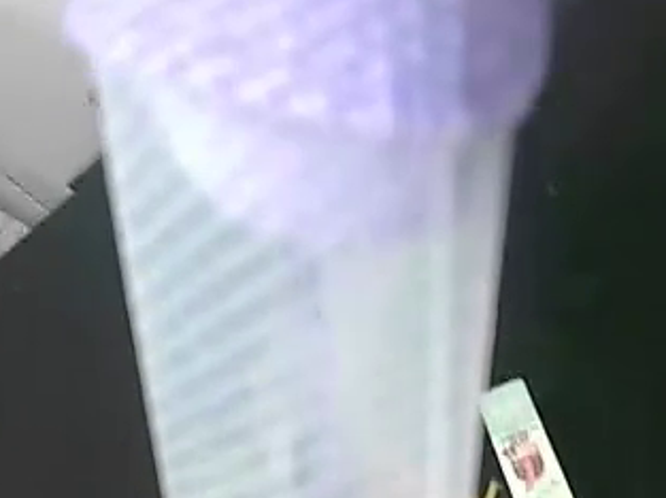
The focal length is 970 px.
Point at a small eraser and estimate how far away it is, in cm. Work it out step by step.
Pixel: (535, 473)
Edge pixels: (509, 488), (560, 467)
Size in the image = √((560 - 509)² + (488 - 467)²) = 55 px
True size ≈ 1.7 cm
Distance from the camera = focal length × true size / size in the image = 970 × 1.7 / 55 = 30.0 cm
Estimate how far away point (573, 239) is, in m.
0.363
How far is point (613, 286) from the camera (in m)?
0.341
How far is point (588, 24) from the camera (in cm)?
44.4
